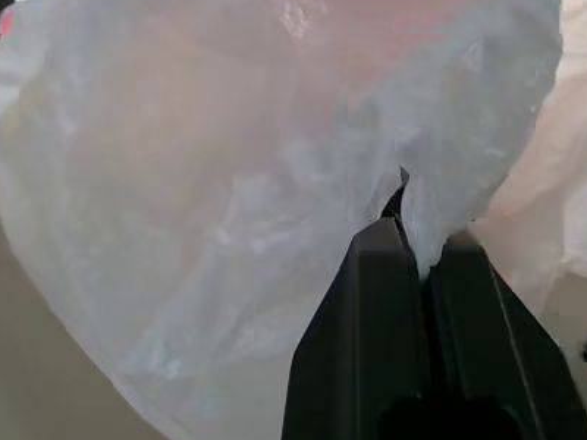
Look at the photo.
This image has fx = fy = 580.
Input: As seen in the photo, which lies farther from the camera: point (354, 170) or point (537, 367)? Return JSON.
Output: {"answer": "point (354, 170)"}
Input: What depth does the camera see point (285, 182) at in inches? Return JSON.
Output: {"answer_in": 5.0}
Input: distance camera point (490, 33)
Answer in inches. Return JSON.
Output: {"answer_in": 3.5}
